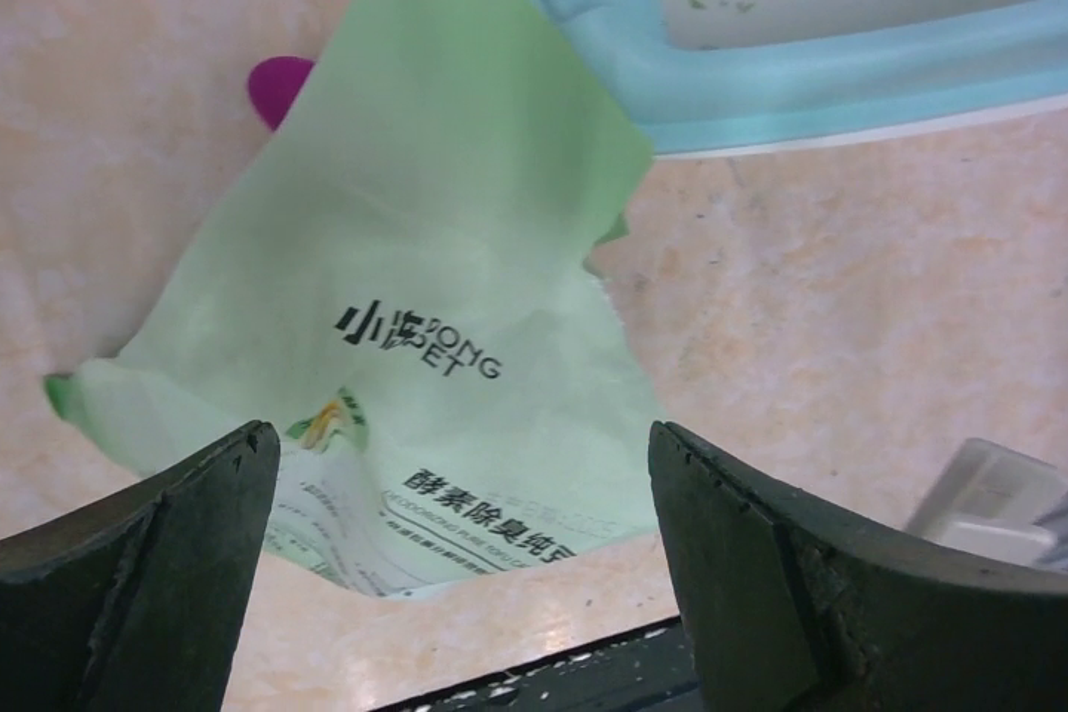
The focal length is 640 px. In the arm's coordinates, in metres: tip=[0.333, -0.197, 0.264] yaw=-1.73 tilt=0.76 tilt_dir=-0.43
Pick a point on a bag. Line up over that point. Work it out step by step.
Bag: at (384, 318)
Where the gripper would land: (421, 393)
Offset right in the image ≈ -0.013 m
Offset up in the image ≈ 0.025 m
Image right, in the arm's axes = (cos(yaw), sin(yaw)) = (cos(-1.73), sin(-1.73)) = (-0.159, -0.987)
Image up, in the arm's axes = (-sin(yaw), cos(yaw)) = (0.987, -0.159)
Move = offset right × image right + offset up × image up = -0.013 × (-0.159, -0.987) + 0.025 × (0.987, -0.159) = (0.027, 0.009) m
Goal = tip + move = (0.333, -0.197) + (0.027, 0.009) = (0.360, -0.188) m
Distance to move = √(0.027² + 0.009²) = 0.028 m
Already lined up (within 0.02 m)? 0.028 ≥ 0.02, so no
